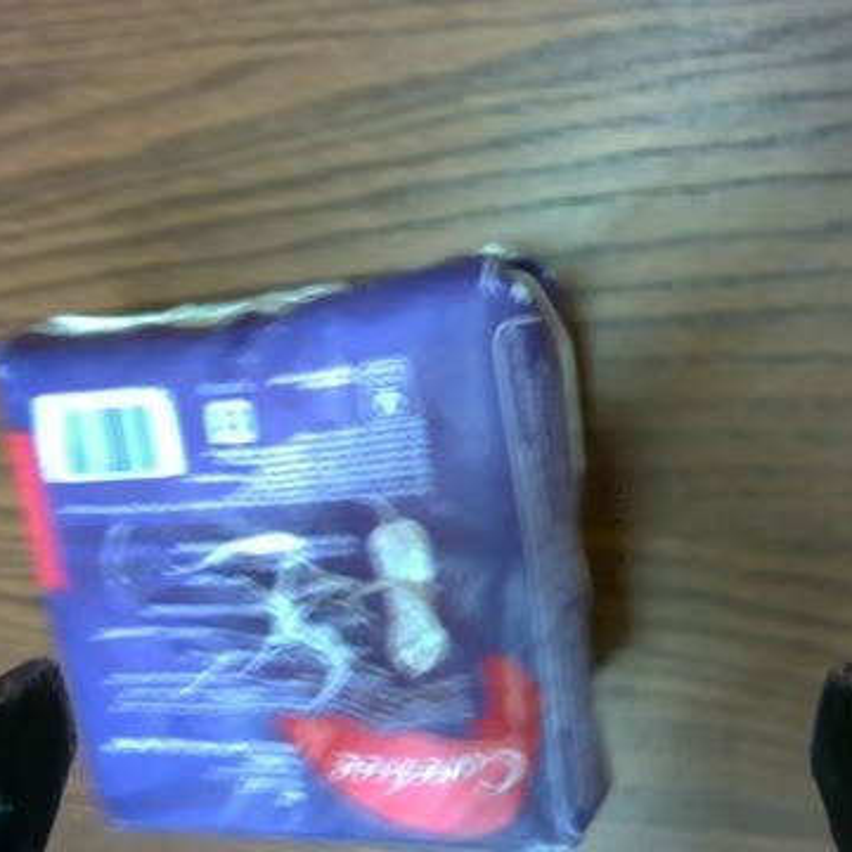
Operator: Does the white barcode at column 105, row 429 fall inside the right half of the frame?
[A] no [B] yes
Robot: A
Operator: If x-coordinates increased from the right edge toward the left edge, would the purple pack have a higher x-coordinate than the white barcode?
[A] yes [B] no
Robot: B
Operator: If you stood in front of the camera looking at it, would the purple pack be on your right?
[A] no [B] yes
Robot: B
